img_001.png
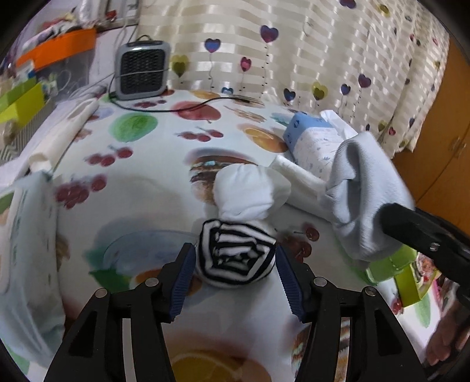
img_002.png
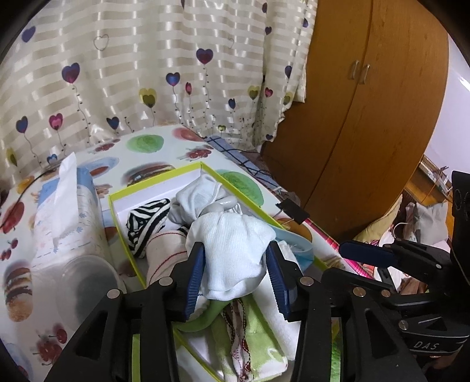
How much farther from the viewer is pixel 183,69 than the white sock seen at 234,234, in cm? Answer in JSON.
{"value_cm": 34.9}

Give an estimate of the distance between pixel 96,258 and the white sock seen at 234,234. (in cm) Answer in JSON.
{"value_cm": 11.4}

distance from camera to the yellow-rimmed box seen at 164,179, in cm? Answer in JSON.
{"value_cm": 24.4}

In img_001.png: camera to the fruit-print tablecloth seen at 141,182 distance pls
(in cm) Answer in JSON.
{"value_cm": 17.5}

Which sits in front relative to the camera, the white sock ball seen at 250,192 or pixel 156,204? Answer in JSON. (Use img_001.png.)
{"value": "white sock ball seen at 250,192"}

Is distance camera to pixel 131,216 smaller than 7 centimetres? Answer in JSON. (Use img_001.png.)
{"value": false}

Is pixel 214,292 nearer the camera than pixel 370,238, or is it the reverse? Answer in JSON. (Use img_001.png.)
{"value": "pixel 370,238"}

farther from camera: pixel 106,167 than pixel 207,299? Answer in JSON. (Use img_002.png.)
{"value": true}

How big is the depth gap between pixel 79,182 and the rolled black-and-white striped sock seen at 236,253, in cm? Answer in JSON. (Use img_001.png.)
{"value_cm": 2.6}

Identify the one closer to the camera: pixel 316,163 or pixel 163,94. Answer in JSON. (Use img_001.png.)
{"value": "pixel 316,163"}

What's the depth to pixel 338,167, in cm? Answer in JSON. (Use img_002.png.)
{"value_cm": 76.2}

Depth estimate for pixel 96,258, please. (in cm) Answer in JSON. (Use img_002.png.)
{"value_cm": 10.8}

